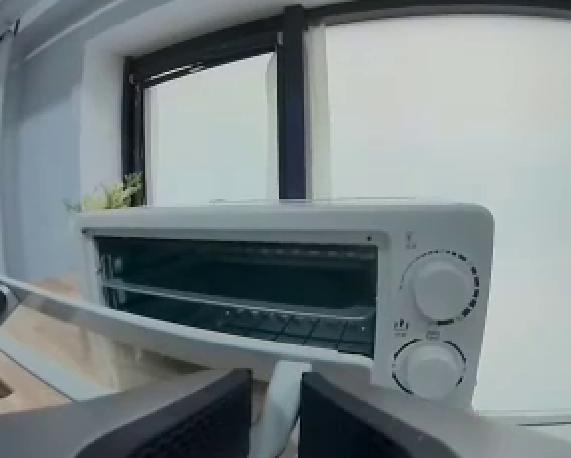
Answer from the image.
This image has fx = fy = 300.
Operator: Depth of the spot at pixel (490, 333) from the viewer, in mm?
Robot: 1006 mm
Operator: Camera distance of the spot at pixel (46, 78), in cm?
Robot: 125.4 cm
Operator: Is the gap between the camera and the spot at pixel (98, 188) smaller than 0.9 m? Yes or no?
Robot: no
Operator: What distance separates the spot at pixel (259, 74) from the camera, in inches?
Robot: 47.2 in
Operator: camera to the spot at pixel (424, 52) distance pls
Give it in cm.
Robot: 98.4 cm
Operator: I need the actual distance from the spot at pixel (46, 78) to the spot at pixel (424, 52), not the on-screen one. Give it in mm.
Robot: 1841 mm
